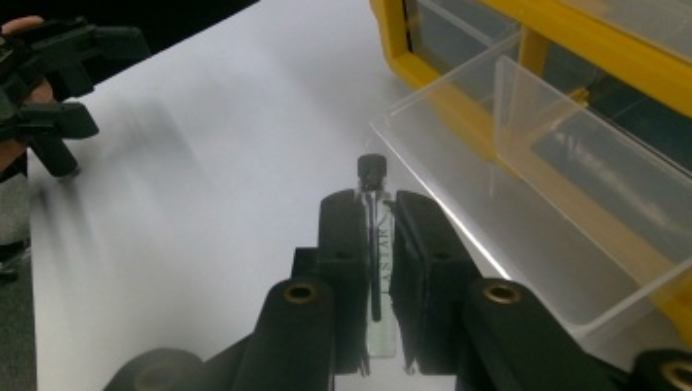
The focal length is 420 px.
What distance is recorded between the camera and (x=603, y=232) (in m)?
0.204

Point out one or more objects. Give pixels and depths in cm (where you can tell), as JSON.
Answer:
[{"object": "small vial", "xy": [374, 249]}, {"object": "pulled-out drawer", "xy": [597, 209], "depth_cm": 19.8}]

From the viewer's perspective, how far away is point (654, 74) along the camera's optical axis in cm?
15.5

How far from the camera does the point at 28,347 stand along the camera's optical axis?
1066mm

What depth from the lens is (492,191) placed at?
274 millimetres

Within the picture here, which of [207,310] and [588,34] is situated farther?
[207,310]

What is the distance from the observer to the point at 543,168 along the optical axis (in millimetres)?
221

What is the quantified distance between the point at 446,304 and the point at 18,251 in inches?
62.45

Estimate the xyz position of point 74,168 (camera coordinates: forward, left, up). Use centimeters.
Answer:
(37.0, 24.2, 2.4)

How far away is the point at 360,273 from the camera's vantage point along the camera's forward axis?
0.069 meters

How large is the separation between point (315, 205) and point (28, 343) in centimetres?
118.2

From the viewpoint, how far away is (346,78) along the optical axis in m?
0.372

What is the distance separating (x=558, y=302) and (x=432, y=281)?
19.1 cm

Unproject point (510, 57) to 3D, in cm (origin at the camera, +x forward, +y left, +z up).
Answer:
(20.8, -8.0, 6.7)

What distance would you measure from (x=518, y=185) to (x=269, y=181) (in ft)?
0.578

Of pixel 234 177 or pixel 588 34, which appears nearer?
pixel 588 34

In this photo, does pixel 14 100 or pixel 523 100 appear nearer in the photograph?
pixel 523 100

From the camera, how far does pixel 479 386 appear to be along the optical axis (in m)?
0.064
